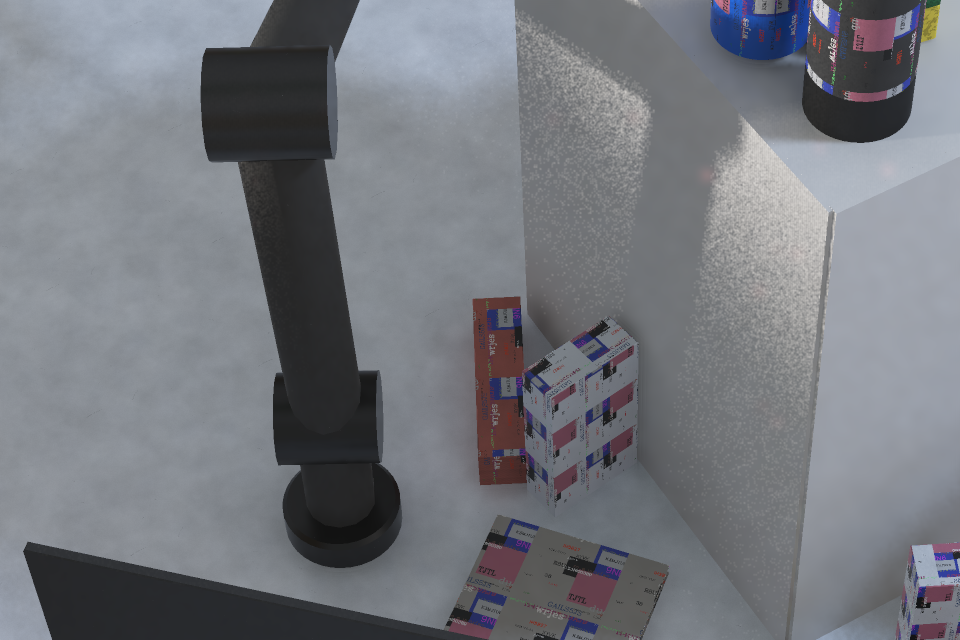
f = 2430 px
Tell me the distance between the camera and the box located at (499, 390). Answer in a sentence. Answer: In this image, the depth of the box located at (499, 390) is roughly 2.20 m.
From where this photo was taken, how far away is point (375, 497)? Tell me briefly. Answer: Looking through the camera, point (375, 497) is about 2.13 m away.
How far into the scene is point (590, 347), counting from the camera? Tell me briefly. Answer: The range from the camera to point (590, 347) is 2.06 m.
What's the distance between the box located at (499, 390) and point (548, 486)? Answer in a sentence. Answer: The 3D distance between the box located at (499, 390) and point (548, 486) comes to 0.11 m.
Between point (590, 347) and point (570, 251), what's the distance? Answer in a sentence. Answer: Measured in 3D, the distance from point (590, 347) to point (570, 251) is 0.11 m.
Depth to point (954, 473), please. Answer in a sentence. Answer: Relative to the camera, point (954, 473) sits at a depth of 1.98 m.
